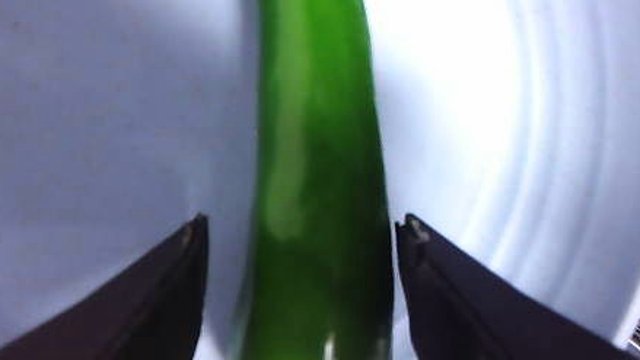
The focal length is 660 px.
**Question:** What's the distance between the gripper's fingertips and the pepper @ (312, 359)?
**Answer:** It measures 29 mm.

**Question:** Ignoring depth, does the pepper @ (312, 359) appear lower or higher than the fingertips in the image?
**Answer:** The pepper @ (312, 359) is lower in the image.

